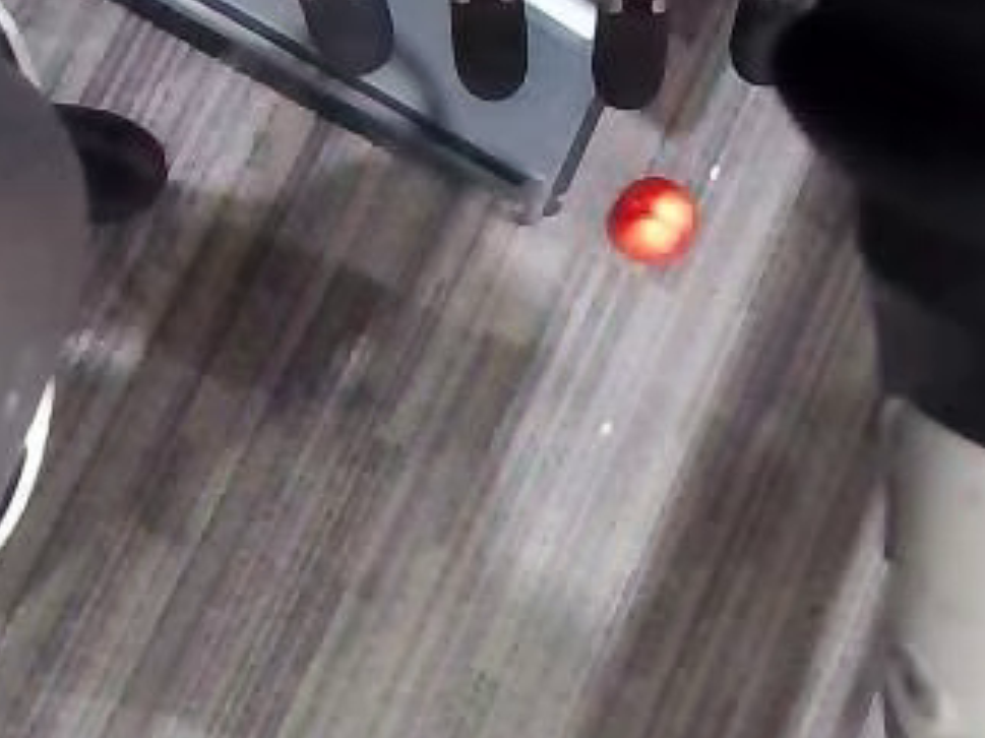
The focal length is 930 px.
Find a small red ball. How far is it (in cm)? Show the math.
Pixel: (651, 218)
Endpoints: (608, 219), (696, 219)
Size in pixels = 696 - 608 = 88 px
Actual size ≈ 5.9 cm
Distance = focal length × actual size / size in pixels = 930 × 5.9 / 88 = 62.4 cm
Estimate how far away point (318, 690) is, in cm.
60.3
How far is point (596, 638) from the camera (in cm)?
66.5
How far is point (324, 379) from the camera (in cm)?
59.6
